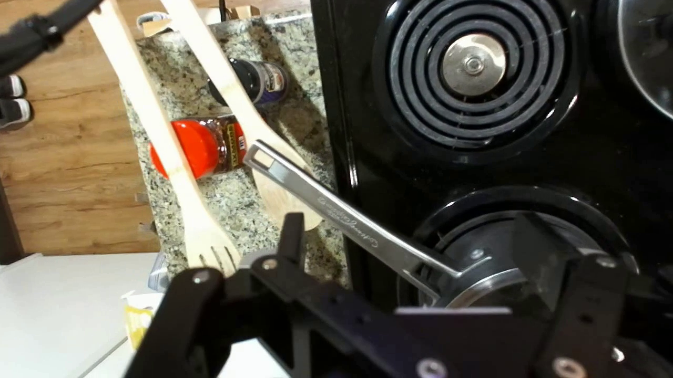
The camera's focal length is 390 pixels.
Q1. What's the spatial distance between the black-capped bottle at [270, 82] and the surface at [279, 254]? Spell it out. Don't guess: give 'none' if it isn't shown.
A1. Thirty centimetres.

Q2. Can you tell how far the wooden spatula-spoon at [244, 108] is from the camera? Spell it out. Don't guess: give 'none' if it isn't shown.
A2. Thirty-five centimetres.

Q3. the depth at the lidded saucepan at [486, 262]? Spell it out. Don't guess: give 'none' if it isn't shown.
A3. Twenty-nine centimetres.

